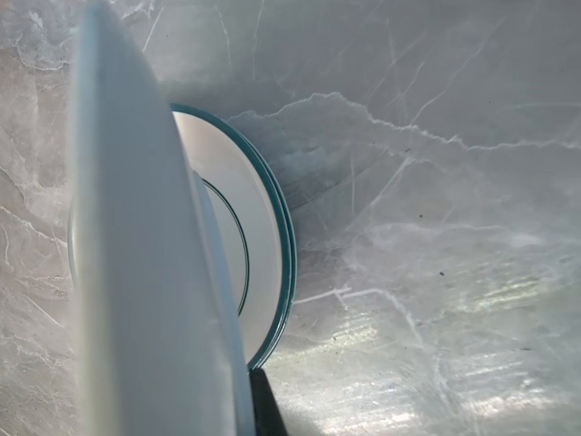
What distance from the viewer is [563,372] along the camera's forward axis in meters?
0.156

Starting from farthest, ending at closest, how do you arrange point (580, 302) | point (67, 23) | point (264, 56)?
point (67, 23) → point (264, 56) → point (580, 302)

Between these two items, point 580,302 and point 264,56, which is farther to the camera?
point 264,56

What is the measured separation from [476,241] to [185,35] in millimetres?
209

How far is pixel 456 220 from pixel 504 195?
0.068ft

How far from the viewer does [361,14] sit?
6.54 inches

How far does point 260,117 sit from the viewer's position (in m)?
0.184

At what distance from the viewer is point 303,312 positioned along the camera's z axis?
185 millimetres

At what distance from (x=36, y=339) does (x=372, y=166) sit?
1.148ft

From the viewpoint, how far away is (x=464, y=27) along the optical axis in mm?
155

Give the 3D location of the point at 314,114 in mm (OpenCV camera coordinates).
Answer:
(12, -56, 175)

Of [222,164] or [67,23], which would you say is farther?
[67,23]

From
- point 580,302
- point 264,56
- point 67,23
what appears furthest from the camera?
point 67,23

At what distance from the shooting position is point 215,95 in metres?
0.191

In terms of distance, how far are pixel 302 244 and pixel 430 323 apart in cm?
7.5

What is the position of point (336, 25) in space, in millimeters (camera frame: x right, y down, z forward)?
(24, -100, 170)

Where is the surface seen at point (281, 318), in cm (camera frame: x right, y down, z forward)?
(-0.6, 5.1, 16.1)

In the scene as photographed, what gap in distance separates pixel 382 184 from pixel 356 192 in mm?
13

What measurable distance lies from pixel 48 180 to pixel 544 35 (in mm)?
353

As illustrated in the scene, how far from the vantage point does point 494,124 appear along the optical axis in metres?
0.155

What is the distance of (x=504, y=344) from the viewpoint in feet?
0.526

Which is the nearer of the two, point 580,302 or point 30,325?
point 580,302

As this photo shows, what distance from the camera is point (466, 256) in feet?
0.531
